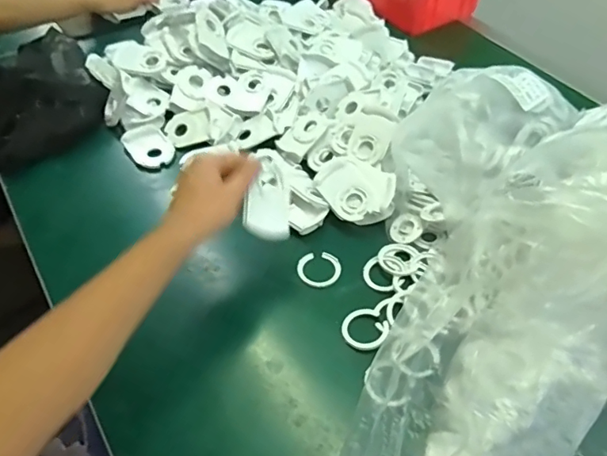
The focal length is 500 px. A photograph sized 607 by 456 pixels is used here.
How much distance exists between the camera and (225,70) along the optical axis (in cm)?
87.7

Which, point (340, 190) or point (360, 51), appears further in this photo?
point (360, 51)

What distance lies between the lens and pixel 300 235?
663 millimetres

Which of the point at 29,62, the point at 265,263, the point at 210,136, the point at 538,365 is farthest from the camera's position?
the point at 29,62

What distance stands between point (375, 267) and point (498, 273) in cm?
16.4

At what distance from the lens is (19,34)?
1020mm

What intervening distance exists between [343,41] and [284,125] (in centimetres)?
22.6

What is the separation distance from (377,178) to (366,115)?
10.3 centimetres

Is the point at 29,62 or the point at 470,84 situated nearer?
the point at 470,84

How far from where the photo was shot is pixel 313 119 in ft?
2.549

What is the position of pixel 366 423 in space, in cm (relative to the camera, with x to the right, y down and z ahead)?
(5.7, 17.6, 43.4)

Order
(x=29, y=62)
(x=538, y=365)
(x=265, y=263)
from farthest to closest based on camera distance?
1. (x=29, y=62)
2. (x=265, y=263)
3. (x=538, y=365)

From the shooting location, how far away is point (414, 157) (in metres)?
0.652

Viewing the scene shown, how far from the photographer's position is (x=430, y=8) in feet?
3.410

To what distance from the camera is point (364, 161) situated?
27.89 inches

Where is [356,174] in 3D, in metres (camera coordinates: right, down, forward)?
(0.073, -0.068, 0.671)

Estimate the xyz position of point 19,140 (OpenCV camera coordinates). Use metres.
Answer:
(-0.406, -0.121, 0.768)

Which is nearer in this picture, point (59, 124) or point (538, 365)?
point (538, 365)

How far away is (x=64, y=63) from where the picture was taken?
2.975ft

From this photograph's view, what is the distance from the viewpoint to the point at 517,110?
26.20 inches

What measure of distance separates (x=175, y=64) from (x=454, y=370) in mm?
655

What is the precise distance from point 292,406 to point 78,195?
0.452m

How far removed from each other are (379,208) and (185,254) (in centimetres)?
27.2
